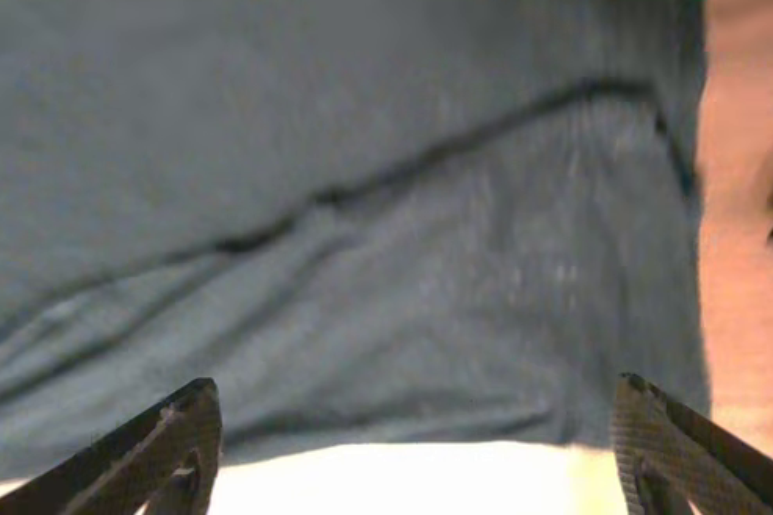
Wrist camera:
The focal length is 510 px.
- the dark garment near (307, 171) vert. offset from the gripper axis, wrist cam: 0.004 m up
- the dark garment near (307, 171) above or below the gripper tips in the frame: above
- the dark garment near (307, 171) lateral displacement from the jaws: 0.045 m to the left
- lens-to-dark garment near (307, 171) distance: 0.218 m
